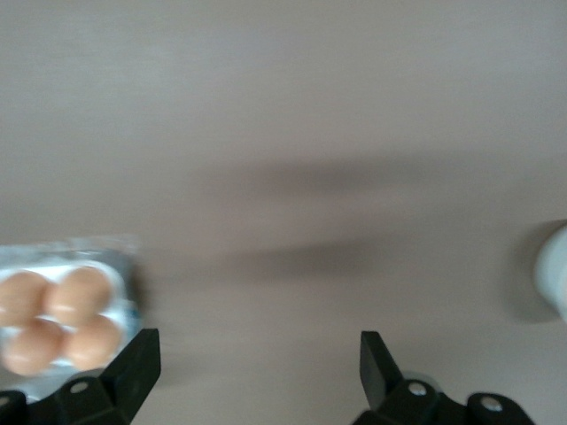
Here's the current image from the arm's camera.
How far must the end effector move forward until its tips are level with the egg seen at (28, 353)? 101 mm
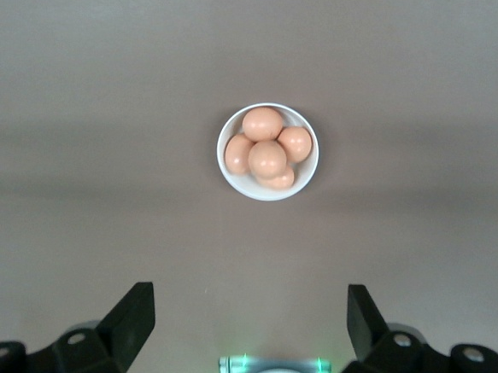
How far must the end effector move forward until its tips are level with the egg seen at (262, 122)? 220 mm
